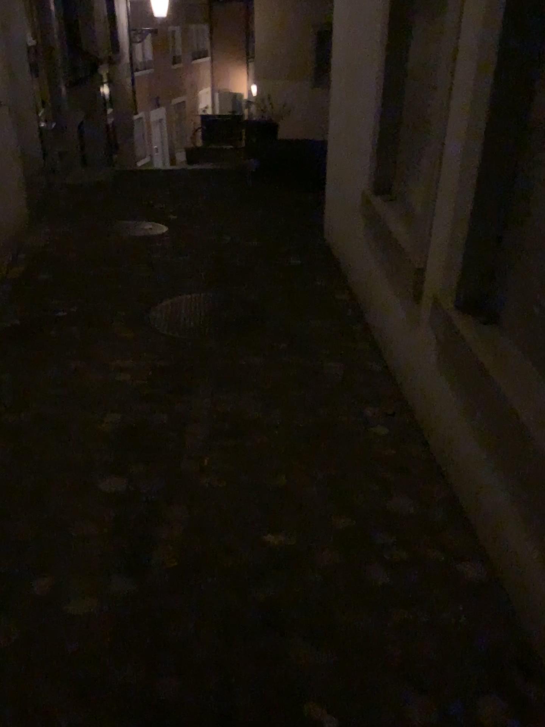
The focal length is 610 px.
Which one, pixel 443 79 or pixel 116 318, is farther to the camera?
pixel 116 318

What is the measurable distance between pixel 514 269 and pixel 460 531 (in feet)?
2.69

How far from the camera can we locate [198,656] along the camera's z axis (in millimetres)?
1503

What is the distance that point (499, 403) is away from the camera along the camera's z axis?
5.28 ft

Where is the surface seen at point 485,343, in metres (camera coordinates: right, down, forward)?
(0.64, -0.04, 1.81)

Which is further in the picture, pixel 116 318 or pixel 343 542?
pixel 116 318

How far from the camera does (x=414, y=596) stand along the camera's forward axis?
1662 millimetres

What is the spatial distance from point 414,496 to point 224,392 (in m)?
1.04

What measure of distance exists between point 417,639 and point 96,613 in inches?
33.2

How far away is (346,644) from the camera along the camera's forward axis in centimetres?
152

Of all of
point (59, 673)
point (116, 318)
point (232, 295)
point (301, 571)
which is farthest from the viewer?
point (232, 295)

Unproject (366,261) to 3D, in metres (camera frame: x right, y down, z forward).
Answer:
(0.53, -0.53, 3.40)

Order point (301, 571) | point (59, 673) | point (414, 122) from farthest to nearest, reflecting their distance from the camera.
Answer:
1. point (414, 122)
2. point (301, 571)
3. point (59, 673)

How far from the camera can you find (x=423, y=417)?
2412mm

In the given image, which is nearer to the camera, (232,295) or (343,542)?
(343,542)

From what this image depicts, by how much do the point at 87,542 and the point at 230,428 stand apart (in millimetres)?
784

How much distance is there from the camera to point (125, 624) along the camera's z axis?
159 cm

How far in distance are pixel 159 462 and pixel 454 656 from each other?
1206 millimetres

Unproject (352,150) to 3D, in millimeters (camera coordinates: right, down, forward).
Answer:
(504, -1282, 3785)

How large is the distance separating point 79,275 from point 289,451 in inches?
100

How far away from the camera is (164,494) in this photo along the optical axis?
2.09m

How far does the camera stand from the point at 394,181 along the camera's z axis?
307 cm

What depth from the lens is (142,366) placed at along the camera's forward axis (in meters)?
2.97
